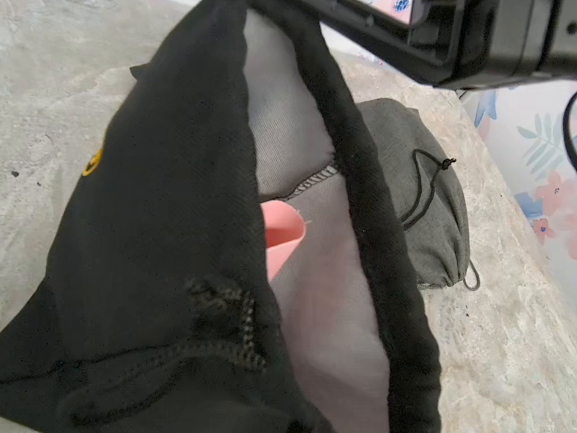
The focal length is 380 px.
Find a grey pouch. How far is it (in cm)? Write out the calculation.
Position in the image: (414, 160)
Endpoints: (393, 100), (456, 283)
Span in pixels = √((456 − 393)² + (283 − 100)²) = 194 px
True span ≈ 20.9 cm
Distance from the camera = focal length × true span / span in pixels = 380 × 20.9 / 194 = 40.9 cm
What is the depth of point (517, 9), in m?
0.123
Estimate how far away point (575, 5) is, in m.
0.121
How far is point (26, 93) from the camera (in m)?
0.302
